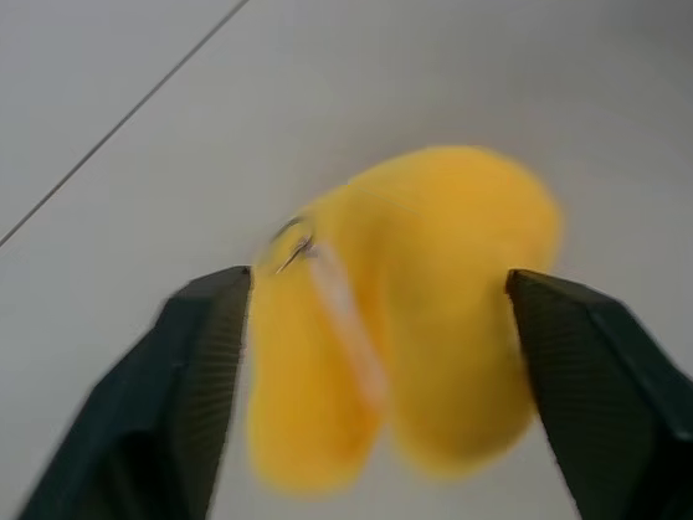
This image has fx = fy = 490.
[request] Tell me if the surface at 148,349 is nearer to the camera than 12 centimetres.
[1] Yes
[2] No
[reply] 1
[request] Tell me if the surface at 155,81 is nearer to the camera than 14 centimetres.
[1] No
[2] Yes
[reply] 1
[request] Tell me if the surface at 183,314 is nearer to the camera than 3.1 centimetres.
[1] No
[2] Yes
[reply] 1
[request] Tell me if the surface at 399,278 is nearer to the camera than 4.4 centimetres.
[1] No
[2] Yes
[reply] 1
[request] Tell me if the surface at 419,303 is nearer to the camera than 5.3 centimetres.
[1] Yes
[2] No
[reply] 2
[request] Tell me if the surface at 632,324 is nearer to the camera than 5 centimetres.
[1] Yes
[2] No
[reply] 2
